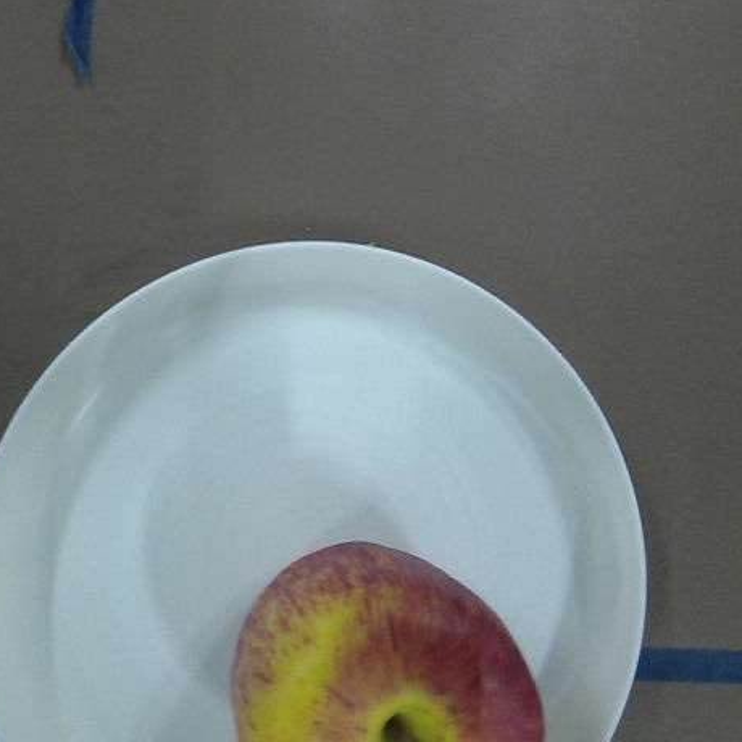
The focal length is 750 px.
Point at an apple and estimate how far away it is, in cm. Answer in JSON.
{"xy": [386, 663], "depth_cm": 17.6}
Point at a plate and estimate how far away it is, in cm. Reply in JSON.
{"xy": [233, 450], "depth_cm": 21.6}
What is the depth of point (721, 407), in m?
0.230
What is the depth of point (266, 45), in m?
0.233
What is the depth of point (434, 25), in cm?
23.6
